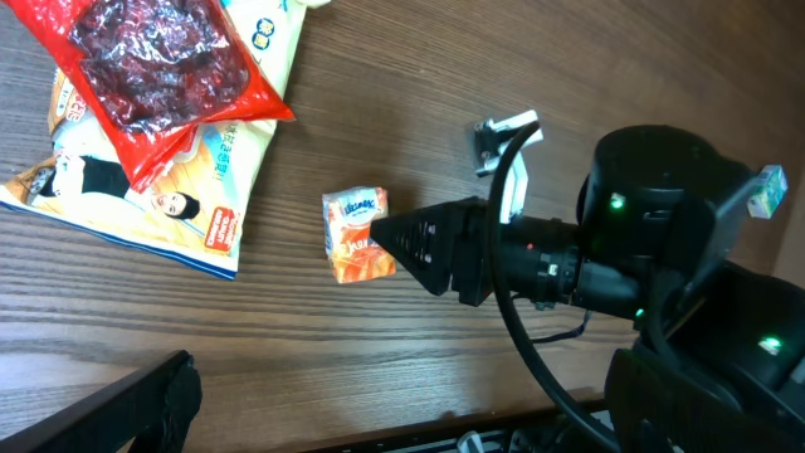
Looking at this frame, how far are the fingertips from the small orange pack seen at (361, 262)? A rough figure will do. 24 centimetres
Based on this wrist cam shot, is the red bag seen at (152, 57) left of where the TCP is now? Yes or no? yes
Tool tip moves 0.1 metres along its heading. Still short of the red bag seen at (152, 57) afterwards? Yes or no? yes
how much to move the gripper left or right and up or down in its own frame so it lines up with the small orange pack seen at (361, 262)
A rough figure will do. 3 centimetres left, then 10 centimetres down
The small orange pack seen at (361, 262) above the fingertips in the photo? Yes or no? yes
